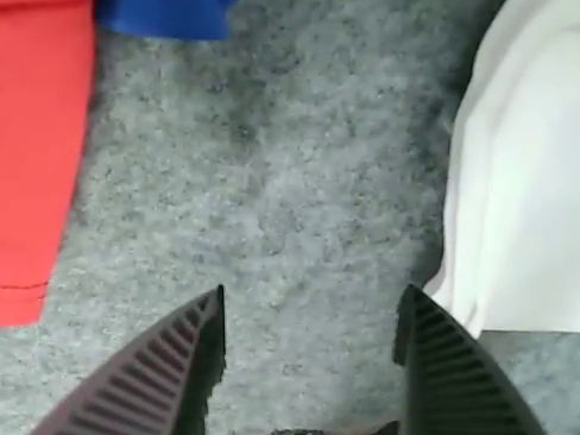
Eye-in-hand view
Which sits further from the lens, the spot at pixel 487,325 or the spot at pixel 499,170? The spot at pixel 487,325
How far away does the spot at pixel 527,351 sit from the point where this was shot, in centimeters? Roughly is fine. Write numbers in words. Twenty-two centimetres
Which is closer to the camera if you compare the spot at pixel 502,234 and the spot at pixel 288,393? The spot at pixel 502,234
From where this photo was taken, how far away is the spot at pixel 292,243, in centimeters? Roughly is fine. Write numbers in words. Sixteen centimetres
